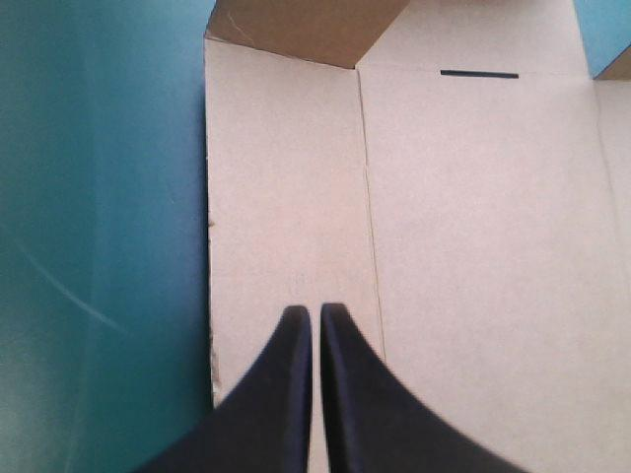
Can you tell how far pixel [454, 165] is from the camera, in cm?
32.0cm.

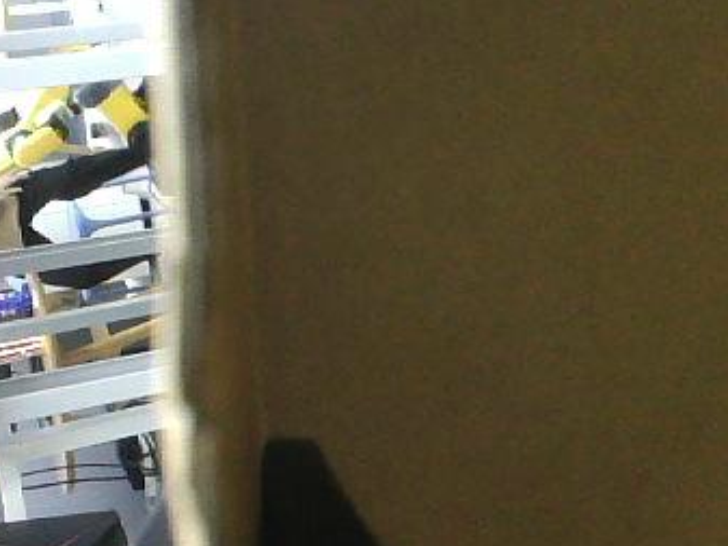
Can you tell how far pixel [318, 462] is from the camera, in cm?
11.0cm.

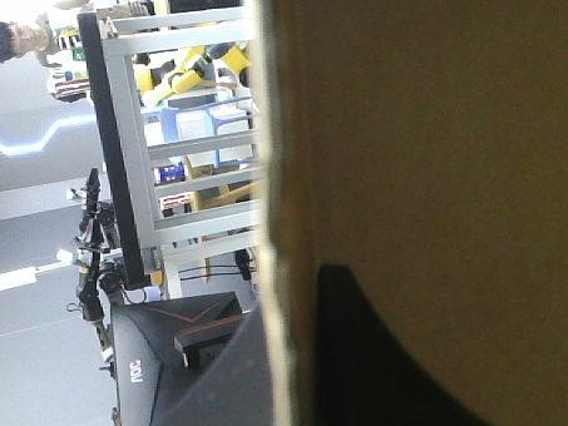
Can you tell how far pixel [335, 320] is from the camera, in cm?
9.6cm.

